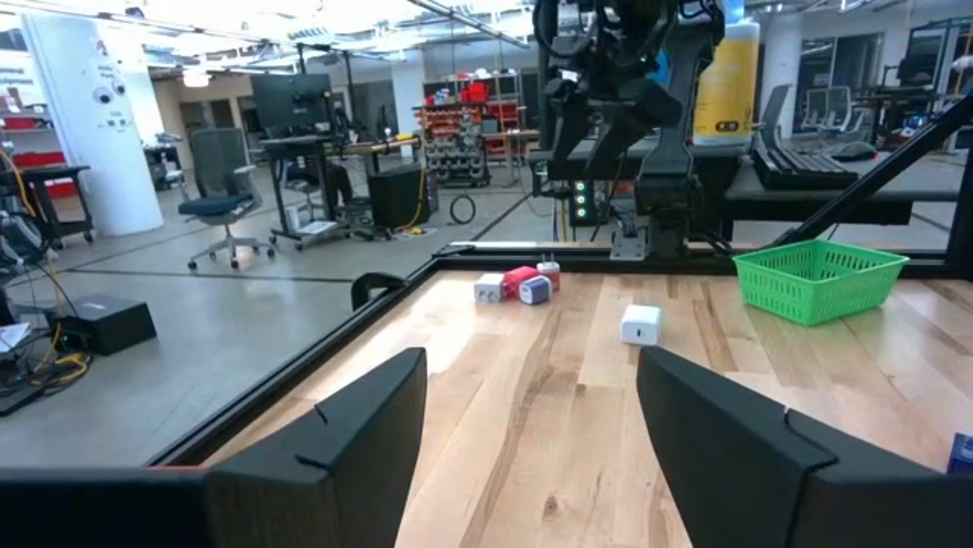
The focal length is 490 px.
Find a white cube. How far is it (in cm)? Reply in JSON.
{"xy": [643, 317], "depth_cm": 52.1}
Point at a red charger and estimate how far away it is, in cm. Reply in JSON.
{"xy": [525, 273], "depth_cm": 68.2}
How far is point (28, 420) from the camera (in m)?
2.067
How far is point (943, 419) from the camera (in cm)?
37.1
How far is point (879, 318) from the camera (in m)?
0.534
